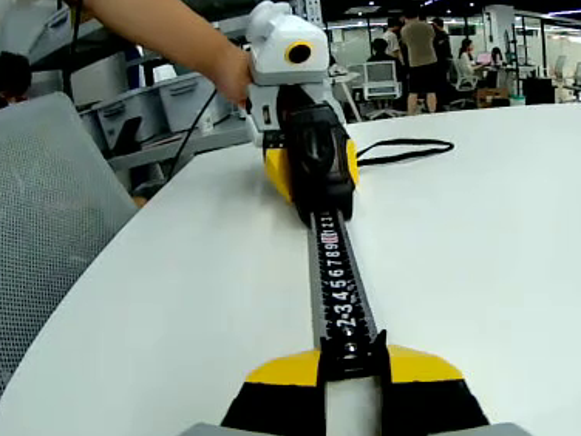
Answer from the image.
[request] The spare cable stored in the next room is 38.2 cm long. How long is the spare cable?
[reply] The spare cable is 38.2 cm long.
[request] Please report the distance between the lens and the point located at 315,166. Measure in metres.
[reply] 0.226
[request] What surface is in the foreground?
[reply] A white tabletop
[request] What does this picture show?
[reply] A gripper holds the end of a tape measure's extended blade over a white table, while a person's arm reaches in to a white device at the other end, with an office behind.
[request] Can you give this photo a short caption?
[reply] Pulling out a tape measure
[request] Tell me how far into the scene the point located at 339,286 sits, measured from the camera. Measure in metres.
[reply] 0.157
